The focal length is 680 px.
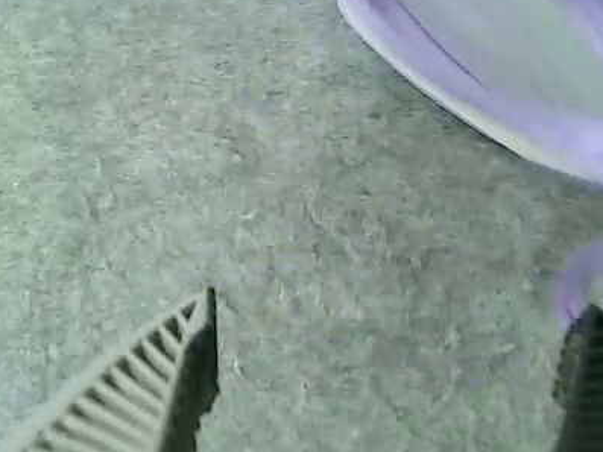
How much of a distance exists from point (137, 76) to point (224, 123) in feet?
0.169

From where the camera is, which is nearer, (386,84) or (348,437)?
(348,437)

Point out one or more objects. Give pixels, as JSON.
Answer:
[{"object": "pouch", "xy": [517, 61]}]

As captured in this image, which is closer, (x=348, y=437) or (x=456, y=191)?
(x=348, y=437)

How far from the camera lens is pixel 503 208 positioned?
33.6 centimetres

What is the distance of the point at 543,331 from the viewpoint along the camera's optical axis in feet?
1.063

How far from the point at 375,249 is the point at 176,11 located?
0.161 m

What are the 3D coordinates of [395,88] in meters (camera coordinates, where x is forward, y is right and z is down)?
(0.347, 0.048, -0.070)

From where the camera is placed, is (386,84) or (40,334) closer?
(40,334)

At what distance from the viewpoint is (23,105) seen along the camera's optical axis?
339 mm

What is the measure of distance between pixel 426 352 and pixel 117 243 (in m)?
0.153

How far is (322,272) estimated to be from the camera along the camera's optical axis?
0.326 meters

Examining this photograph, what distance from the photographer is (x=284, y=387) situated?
31.5 cm

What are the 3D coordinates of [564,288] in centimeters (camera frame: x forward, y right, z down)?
(32.8, 12.3, 2.9)

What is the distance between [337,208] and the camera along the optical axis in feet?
1.093

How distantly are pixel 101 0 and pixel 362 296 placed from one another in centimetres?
20.4

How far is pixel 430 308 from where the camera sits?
32.4 cm

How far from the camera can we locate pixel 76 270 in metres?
0.322
